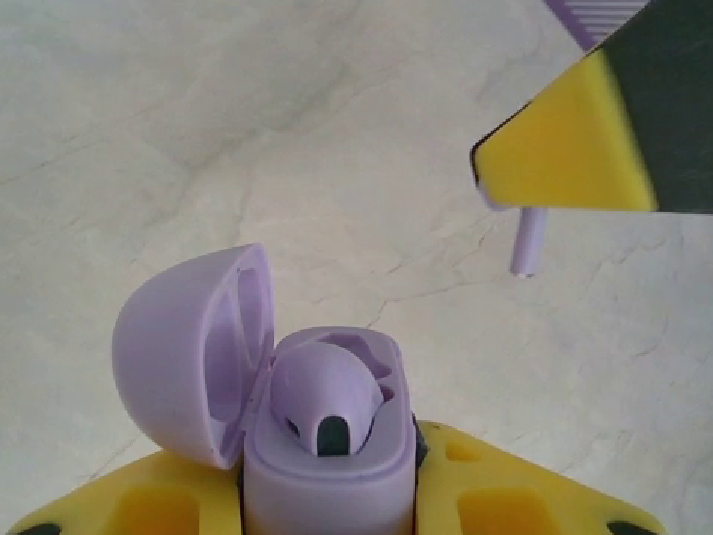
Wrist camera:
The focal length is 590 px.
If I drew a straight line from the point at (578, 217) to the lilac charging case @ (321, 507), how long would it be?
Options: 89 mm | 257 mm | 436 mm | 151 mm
436 mm
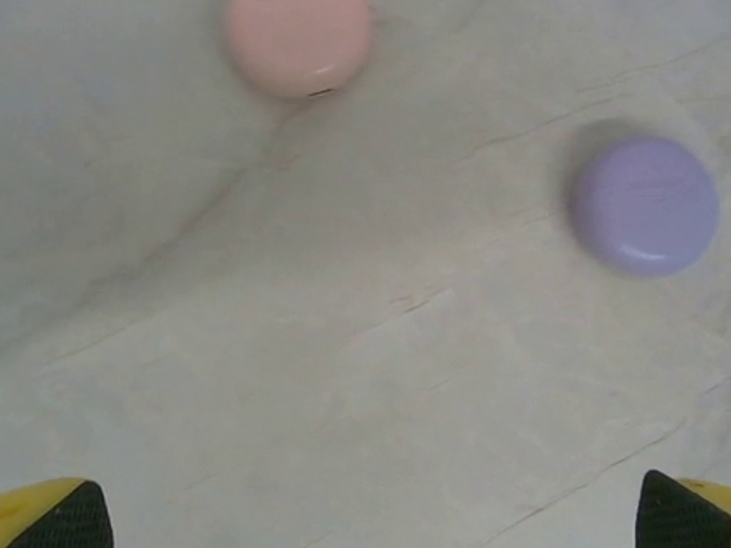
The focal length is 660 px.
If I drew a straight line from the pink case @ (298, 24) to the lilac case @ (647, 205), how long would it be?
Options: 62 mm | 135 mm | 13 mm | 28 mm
135 mm
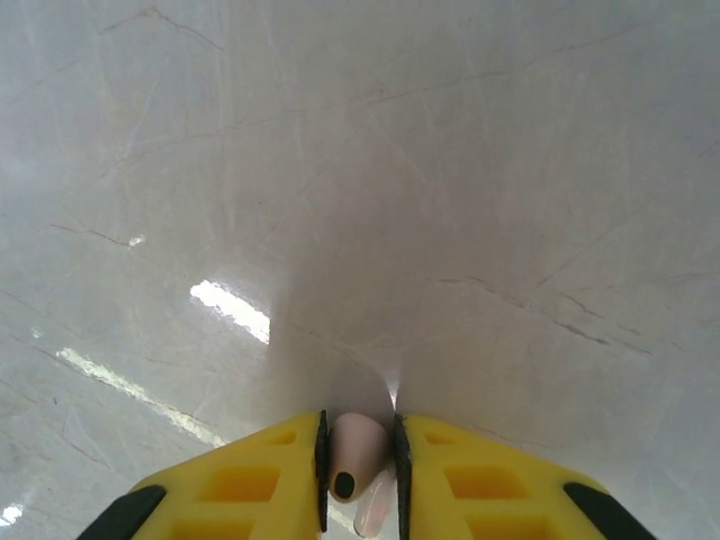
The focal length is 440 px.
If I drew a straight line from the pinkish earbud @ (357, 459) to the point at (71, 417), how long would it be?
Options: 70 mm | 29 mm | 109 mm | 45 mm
70 mm
